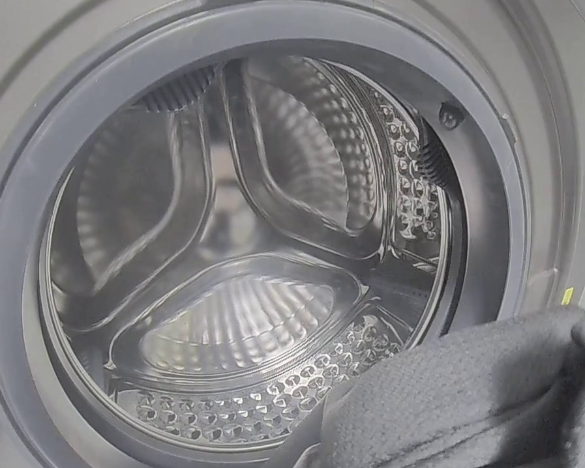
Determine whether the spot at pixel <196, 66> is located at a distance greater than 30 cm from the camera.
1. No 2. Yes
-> 1.
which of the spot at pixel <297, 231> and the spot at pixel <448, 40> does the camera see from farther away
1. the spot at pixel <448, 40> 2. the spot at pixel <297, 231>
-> 2.
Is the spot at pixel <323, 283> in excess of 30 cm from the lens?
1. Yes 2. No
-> 1.
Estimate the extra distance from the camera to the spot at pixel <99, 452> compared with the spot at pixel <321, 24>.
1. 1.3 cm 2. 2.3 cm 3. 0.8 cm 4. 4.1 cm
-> 2.
